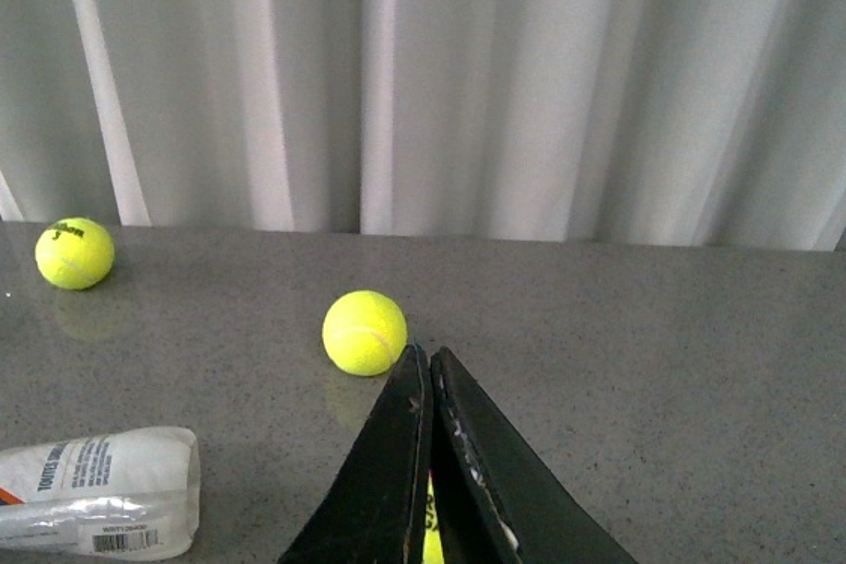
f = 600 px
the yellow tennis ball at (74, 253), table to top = 6.5 cm.
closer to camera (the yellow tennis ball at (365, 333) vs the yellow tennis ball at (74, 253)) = The yellow tennis ball at (365, 333).
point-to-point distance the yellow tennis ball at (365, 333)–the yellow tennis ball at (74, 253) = 29.7 cm.
